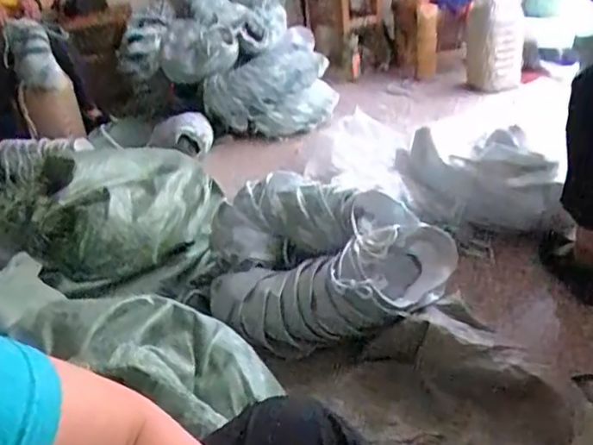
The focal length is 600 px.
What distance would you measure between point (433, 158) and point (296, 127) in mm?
700

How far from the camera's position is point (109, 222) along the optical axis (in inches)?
48.28

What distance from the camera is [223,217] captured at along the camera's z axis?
4.025 feet

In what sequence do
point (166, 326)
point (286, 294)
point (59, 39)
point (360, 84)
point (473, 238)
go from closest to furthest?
1. point (166, 326)
2. point (286, 294)
3. point (473, 238)
4. point (59, 39)
5. point (360, 84)

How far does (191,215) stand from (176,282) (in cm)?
17.3

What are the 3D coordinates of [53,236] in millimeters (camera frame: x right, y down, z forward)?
(-509, 30, 1253)

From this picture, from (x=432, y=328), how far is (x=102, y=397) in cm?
78.0

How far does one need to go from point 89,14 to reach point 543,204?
6.370 feet

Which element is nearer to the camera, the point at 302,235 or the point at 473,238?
the point at 302,235

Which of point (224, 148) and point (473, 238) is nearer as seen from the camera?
point (473, 238)

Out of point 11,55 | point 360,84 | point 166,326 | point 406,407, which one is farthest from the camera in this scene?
point 360,84

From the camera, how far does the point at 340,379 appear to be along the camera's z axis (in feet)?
3.602

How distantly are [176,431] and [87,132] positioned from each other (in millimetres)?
2015

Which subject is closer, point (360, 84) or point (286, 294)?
point (286, 294)

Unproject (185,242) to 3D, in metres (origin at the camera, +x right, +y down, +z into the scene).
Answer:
(-0.251, 0.046, 1.352)

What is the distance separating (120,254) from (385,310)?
0.558 meters

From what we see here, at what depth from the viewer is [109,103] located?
237.6cm

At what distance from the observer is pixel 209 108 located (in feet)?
7.256

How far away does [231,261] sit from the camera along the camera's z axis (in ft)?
3.918

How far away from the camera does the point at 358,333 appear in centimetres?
109.3

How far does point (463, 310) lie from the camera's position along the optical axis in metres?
1.111

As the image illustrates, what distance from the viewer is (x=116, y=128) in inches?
86.16

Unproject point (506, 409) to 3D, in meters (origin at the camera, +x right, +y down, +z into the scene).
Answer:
(0.339, 0.301, 0.965)
